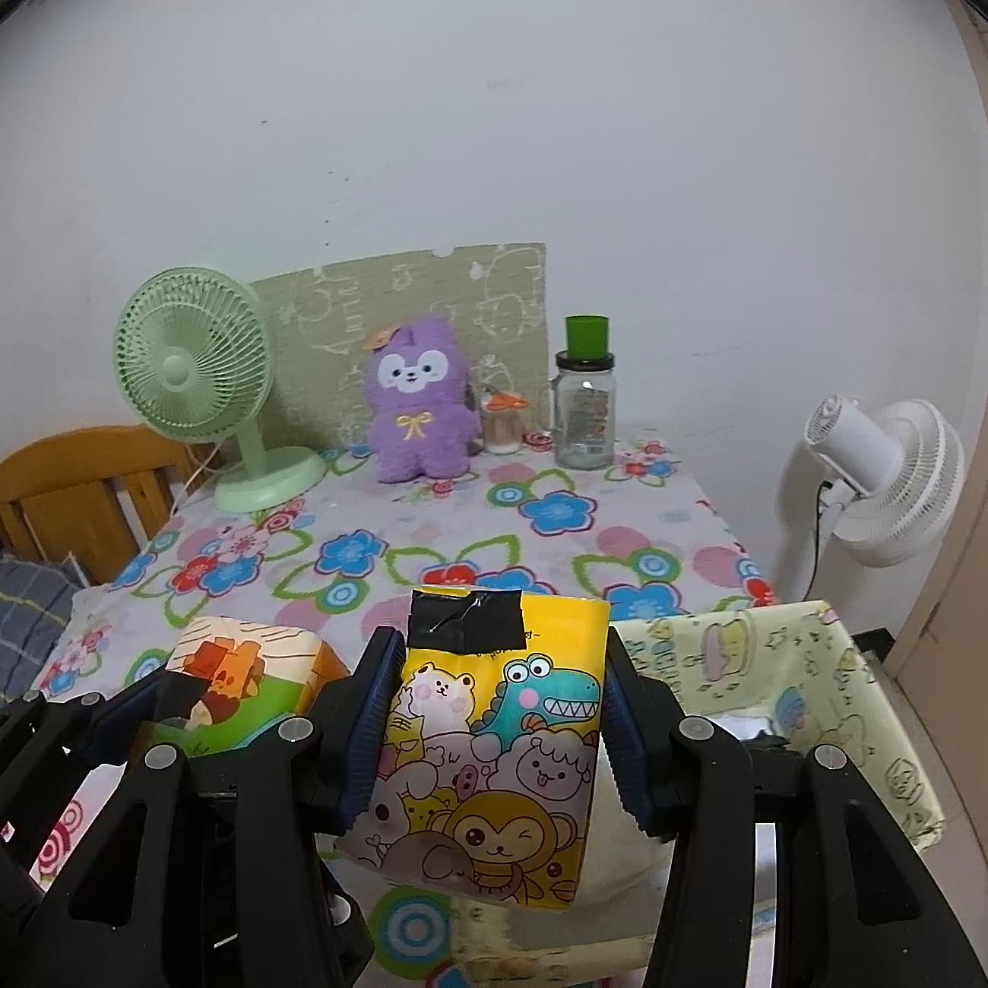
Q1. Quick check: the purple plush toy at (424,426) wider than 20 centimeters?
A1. nope

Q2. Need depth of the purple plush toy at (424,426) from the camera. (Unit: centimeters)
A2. 56.0 centimeters

